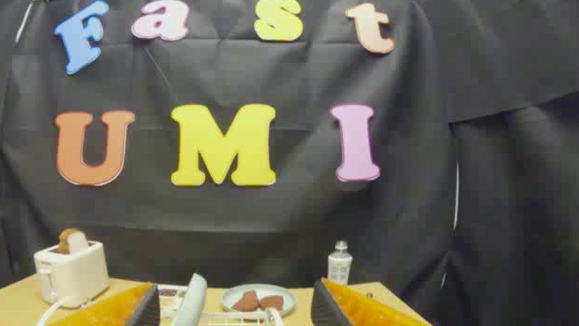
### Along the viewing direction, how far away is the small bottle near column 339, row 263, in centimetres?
~71 cm

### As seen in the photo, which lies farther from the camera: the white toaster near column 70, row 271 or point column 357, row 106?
point column 357, row 106

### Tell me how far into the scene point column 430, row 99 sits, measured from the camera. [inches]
~43 in

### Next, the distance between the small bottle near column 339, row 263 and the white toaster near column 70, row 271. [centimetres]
~66 cm

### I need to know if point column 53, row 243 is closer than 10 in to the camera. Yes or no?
no

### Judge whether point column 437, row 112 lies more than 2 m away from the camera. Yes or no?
no

